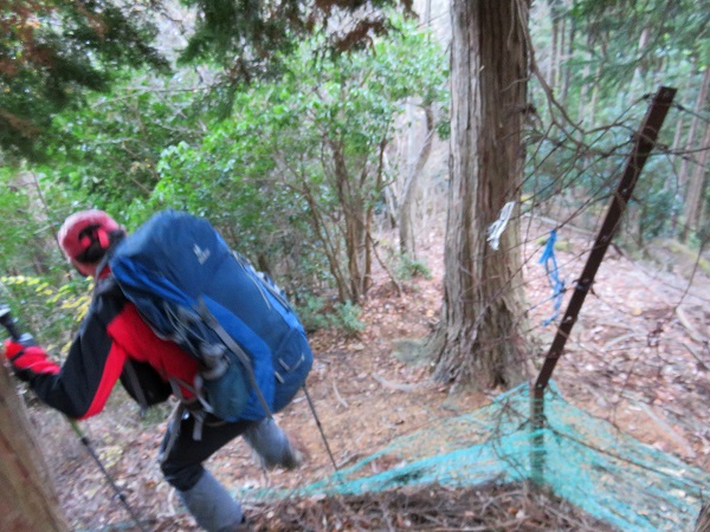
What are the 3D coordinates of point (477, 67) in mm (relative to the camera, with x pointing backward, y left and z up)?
(-3480, -988, 1599)

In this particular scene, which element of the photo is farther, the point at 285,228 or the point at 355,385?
the point at 285,228

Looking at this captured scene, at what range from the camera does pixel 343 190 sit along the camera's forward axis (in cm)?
671

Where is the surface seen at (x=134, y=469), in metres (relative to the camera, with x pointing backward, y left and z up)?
(-3.81, 1.95, -1.80)

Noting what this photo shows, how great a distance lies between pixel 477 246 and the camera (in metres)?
3.90

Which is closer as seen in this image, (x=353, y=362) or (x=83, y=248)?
(x=83, y=248)

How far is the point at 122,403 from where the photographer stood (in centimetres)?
530

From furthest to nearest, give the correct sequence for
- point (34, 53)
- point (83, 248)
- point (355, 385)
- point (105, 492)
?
point (355, 385) → point (105, 492) → point (34, 53) → point (83, 248)

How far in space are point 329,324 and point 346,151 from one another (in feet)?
8.55

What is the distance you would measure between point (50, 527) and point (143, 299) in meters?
0.73

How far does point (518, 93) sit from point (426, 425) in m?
2.98

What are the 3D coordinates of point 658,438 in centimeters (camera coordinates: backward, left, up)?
(-358, -252, -143)

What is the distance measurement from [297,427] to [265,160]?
3.49 metres

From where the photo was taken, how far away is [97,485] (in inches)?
145

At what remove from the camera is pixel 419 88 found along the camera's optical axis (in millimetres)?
6441

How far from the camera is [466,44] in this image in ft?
11.5

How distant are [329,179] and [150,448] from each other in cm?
418

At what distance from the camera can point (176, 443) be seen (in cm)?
209

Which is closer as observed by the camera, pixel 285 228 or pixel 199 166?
pixel 199 166

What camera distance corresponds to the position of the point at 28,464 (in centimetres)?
122

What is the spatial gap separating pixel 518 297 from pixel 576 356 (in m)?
1.41

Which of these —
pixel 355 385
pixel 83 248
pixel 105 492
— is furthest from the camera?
pixel 355 385

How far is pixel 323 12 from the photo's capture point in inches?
121
